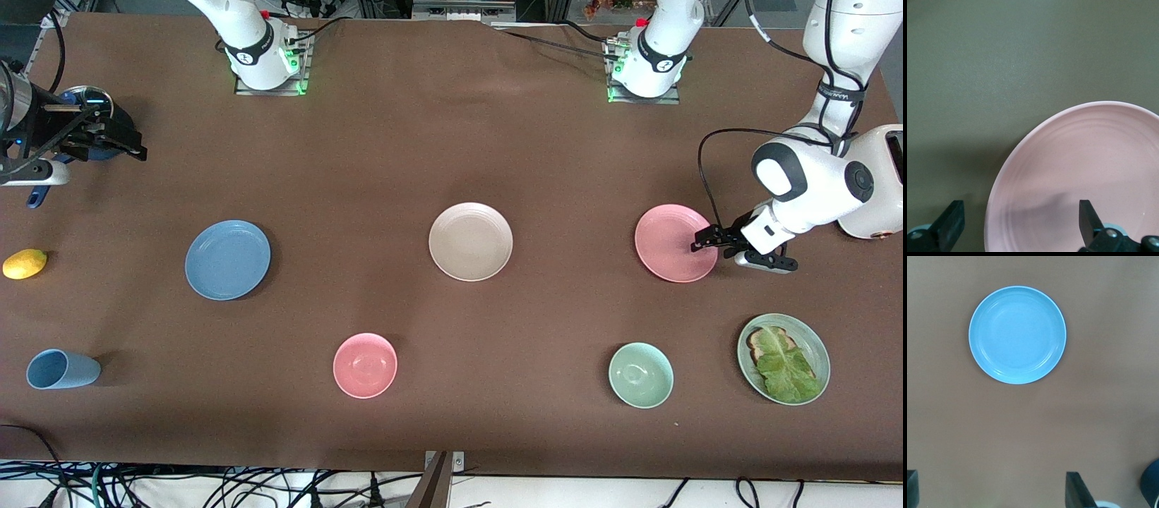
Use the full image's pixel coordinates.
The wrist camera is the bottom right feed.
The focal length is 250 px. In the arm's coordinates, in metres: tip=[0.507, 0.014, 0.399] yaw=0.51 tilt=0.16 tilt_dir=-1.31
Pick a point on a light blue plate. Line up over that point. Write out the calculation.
Light blue plate: at (1018, 335)
Going straight down, the gripper lands at: (1011, 364)
Gap right in the image ≈ 0.014 m
Gap up in the image ≈ 0.061 m
Image right, in the arm's axes = (cos(yaw), sin(yaw)) = (cos(0.51), sin(0.51)) = (0.873, 0.488)
Image up, in the arm's axes = (-sin(yaw), cos(yaw)) = (-0.488, 0.873)
Move = gap right × image right + gap up × image up = 0.014 × (0.873, 0.488) + 0.061 × (-0.488, 0.873) = (-0.018, 0.060) m
Target = tip + move = (0.507, 0.014) + (-0.018, 0.060) = (0.489, 0.074) m
Distance to move = √((-0.018)² + 0.060²) = 0.063 m
Already lined up (within 0.02 m)? 0.063 ≥ 0.02, so no
